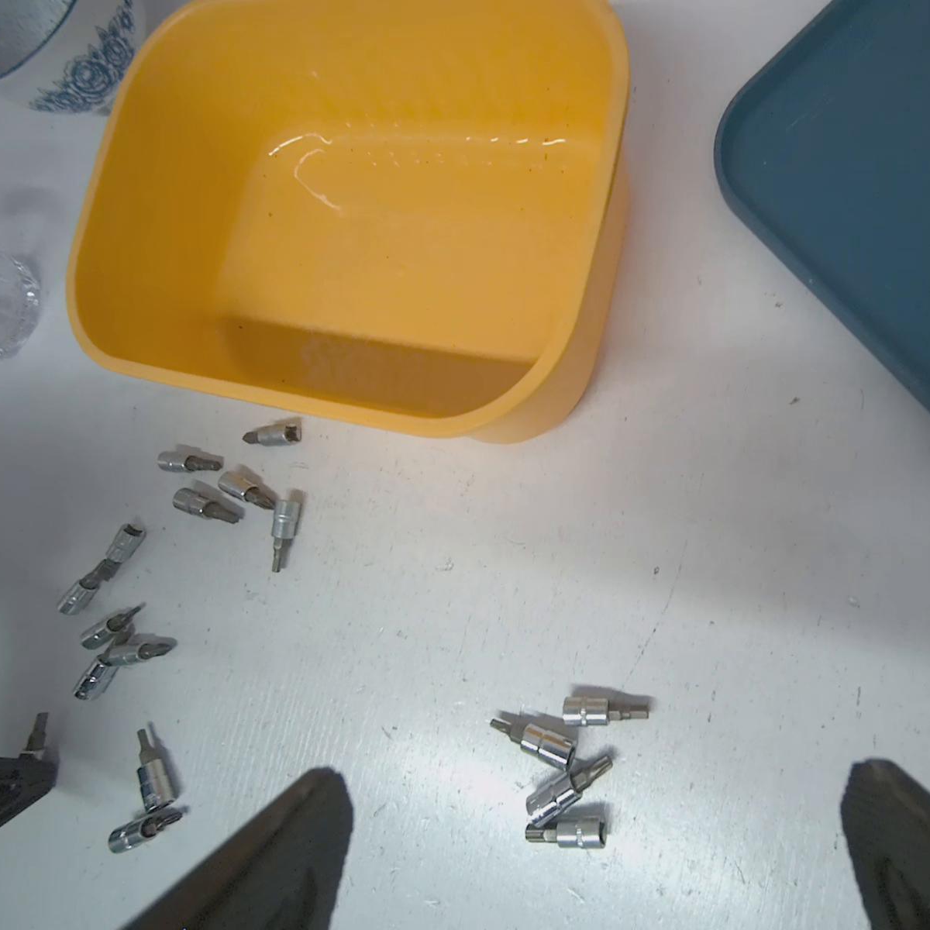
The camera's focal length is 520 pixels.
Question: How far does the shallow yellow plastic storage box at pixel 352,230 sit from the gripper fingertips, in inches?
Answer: 10.6 inches

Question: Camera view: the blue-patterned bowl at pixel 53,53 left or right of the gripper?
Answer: left

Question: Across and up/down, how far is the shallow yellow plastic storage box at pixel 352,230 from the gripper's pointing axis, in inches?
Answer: 4.2 inches to the left, then 3.0 inches up

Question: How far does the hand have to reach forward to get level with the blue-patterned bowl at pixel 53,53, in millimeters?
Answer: 291 millimeters

